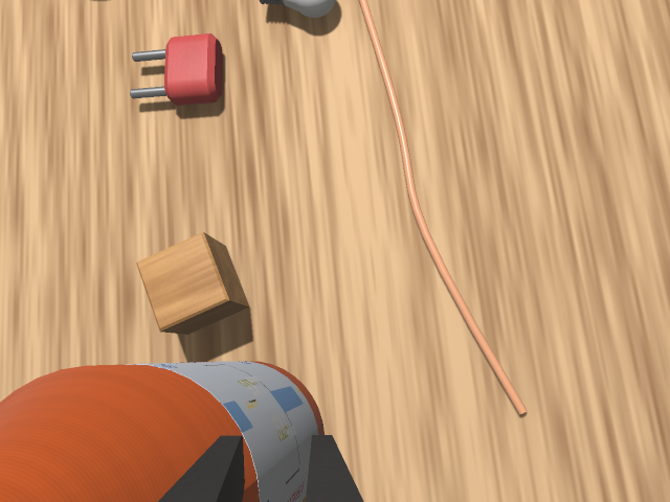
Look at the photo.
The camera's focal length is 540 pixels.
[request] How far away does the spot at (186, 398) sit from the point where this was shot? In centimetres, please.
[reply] Roughly 11.3cm.
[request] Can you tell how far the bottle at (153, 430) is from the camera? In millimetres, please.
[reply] Roughly 102mm.
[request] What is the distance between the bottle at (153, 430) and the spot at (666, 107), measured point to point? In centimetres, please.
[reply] Roughly 23.7cm.
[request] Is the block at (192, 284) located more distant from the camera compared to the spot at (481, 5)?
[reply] Nope.
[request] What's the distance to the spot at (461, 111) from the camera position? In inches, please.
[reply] Roughly 9.5in.
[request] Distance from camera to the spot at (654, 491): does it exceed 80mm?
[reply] Yep.
